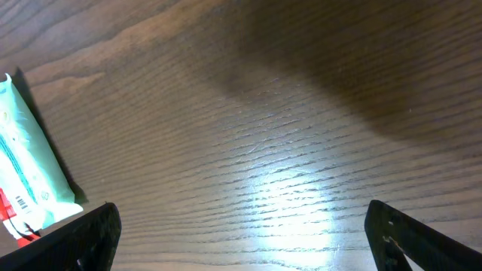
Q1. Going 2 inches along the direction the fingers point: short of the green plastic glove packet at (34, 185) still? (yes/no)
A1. Yes.

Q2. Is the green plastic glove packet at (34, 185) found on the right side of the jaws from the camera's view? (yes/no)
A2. No.

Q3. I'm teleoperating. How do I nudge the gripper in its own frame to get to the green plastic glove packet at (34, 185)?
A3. 7.1 inches left, 2.3 inches down, 4.0 inches forward.

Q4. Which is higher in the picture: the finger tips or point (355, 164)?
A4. Point (355, 164).

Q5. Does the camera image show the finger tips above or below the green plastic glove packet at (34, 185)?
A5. Below.

